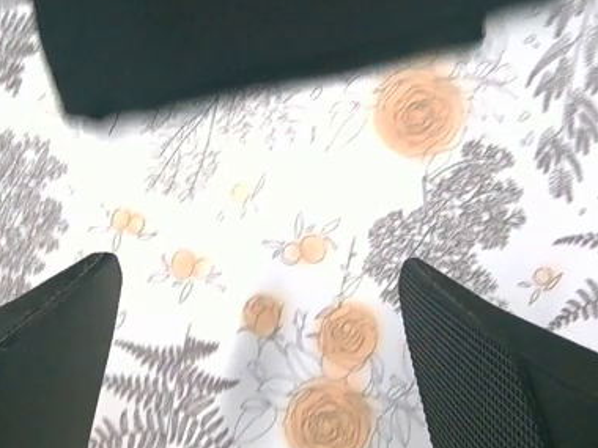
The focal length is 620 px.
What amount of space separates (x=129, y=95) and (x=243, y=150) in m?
0.06

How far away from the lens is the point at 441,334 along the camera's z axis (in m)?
0.12

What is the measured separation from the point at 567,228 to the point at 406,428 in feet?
0.38

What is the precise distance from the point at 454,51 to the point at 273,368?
167 mm

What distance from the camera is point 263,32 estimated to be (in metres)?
0.27

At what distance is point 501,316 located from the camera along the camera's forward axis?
0.11 metres

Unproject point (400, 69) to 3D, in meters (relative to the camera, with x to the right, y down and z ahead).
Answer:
(0.046, -0.070, 0.281)

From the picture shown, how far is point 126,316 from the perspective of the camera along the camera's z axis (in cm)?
28.9

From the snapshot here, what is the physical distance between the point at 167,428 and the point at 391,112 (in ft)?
0.59

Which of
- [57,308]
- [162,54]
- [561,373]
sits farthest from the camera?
[162,54]

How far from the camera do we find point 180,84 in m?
0.27

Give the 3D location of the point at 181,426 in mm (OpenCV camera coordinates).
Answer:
(-55, 95, 289)

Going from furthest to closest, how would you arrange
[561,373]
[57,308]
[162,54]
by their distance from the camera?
[162,54] > [57,308] > [561,373]

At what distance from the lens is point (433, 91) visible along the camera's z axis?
0.28 meters

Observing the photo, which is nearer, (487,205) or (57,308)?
(57,308)

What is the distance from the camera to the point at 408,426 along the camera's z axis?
0.28m

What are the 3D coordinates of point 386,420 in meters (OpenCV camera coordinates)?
(0.039, 0.088, 0.285)

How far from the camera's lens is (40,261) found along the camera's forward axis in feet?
0.95

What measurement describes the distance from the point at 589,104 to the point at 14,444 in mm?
268

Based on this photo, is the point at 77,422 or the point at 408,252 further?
the point at 408,252

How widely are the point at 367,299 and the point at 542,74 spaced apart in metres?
0.13

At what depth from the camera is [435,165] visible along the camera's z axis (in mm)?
282

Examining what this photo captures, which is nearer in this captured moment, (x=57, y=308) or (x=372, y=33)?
(x=57, y=308)
